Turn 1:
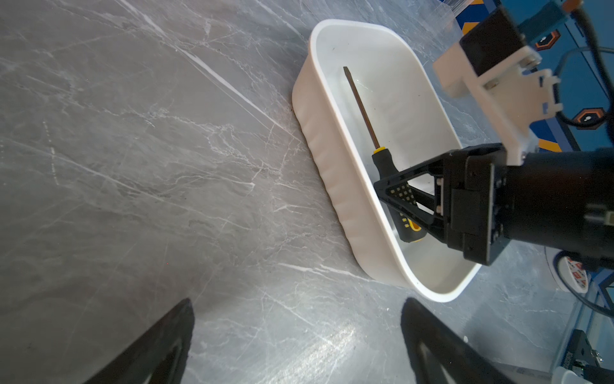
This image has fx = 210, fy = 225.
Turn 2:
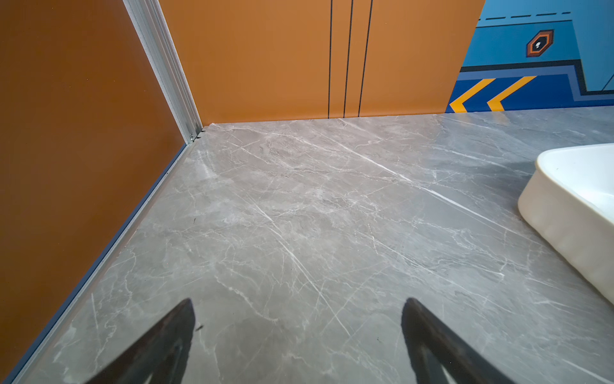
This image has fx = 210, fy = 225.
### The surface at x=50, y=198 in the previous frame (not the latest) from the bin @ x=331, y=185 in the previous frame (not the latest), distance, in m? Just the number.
0.194

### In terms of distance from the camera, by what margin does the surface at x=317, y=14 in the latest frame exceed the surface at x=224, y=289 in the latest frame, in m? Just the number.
0.182

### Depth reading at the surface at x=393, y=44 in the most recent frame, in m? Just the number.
0.432

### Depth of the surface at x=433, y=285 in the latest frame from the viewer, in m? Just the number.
0.213

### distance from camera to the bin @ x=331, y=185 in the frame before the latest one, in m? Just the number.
0.204

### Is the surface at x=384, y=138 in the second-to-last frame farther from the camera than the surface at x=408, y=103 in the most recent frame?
no

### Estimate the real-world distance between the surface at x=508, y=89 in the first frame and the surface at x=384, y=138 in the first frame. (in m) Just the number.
0.151

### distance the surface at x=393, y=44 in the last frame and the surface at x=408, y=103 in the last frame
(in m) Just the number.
0.127

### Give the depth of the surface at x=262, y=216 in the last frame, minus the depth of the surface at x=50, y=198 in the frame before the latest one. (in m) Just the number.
0.166

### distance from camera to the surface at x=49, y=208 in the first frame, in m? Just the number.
0.125

